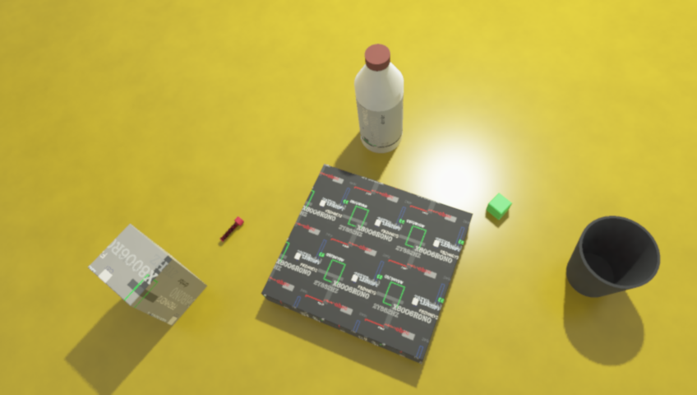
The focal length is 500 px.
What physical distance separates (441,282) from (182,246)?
35.6 cm

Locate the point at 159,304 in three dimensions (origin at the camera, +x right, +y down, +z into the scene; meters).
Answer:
(-0.224, 0.127, 0.597)

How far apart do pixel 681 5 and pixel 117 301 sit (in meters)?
0.954

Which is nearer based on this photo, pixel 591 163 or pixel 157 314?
pixel 157 314

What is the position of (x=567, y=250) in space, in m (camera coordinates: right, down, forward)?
(0.282, 0.068, 0.649)

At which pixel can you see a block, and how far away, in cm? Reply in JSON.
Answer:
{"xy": [498, 206], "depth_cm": 65.9}

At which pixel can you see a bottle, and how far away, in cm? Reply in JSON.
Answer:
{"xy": [380, 100], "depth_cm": 61.9}

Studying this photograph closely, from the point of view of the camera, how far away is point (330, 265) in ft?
2.069

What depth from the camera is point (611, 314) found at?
61.1cm

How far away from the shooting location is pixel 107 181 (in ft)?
2.471

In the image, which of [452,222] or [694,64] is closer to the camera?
[452,222]

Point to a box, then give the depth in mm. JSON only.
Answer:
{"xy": [147, 276], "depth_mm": 559}

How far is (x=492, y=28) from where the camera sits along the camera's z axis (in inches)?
31.93

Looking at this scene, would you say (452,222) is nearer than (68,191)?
Yes

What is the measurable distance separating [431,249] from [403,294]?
6.6 centimetres

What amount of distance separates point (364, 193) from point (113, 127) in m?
0.424

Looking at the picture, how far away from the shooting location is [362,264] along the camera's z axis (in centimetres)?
62.7

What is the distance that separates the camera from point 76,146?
0.784 meters

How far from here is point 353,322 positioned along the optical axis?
598mm

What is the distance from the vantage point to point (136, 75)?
2.738ft
